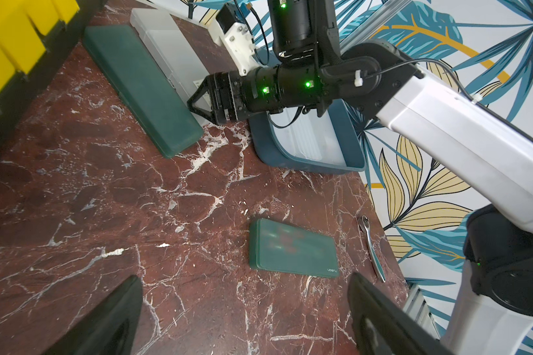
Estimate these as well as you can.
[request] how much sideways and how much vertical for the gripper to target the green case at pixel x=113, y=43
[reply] 7.3 in left and 3.2 in up to line up with the green case at pixel x=113, y=43.
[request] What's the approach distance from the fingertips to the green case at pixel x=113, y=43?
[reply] That'd be 11.1 in.
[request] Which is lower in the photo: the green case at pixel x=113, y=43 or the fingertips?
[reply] The fingertips are lower in the photo.
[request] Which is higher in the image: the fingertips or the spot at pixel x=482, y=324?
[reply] In the image, the fingertips appear higher than the spot at pixel x=482, y=324.
